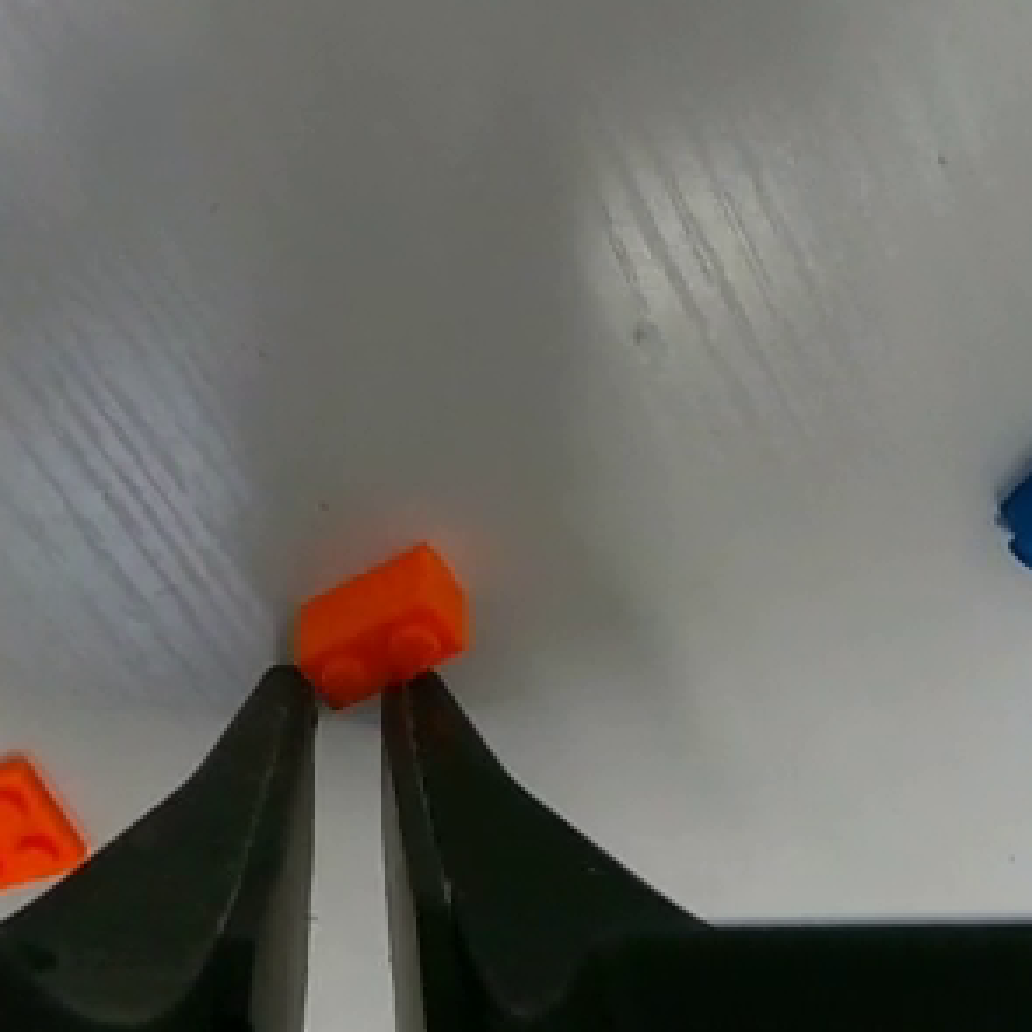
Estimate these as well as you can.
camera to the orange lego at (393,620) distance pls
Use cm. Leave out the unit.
13.9
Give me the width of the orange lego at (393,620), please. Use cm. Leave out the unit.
1.1
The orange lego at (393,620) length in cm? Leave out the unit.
1.8
